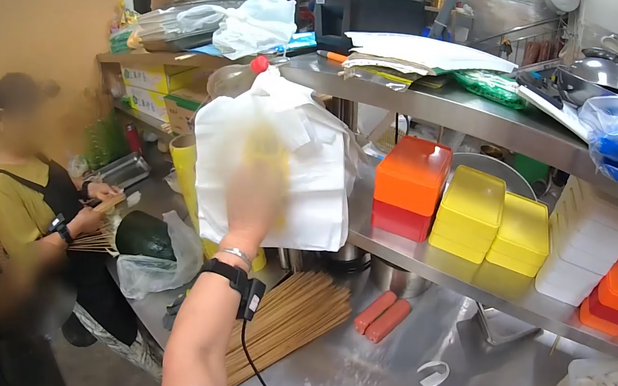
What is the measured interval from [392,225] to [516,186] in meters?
1.567

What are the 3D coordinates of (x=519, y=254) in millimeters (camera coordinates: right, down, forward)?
(372, 110, 429)

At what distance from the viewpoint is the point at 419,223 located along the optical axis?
51.9cm

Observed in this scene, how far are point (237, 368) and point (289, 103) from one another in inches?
22.22

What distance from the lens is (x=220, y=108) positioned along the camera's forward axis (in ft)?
1.601

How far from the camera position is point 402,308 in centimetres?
67.2

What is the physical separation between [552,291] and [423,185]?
0.325 metres

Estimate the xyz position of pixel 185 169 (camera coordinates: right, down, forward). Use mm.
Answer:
(-272, -52, 618)

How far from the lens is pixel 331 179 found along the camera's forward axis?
516mm

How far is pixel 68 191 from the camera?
2.490 feet

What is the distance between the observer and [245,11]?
0.548m

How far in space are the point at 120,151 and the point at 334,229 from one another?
133.4cm

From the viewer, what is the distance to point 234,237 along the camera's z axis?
1.437ft

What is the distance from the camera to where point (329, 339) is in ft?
2.280

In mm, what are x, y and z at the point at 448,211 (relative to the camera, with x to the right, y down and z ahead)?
(239, 32, 474)

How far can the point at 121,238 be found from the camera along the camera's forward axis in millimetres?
732

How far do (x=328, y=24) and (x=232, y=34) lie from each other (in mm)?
187

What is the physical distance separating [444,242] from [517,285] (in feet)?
0.598
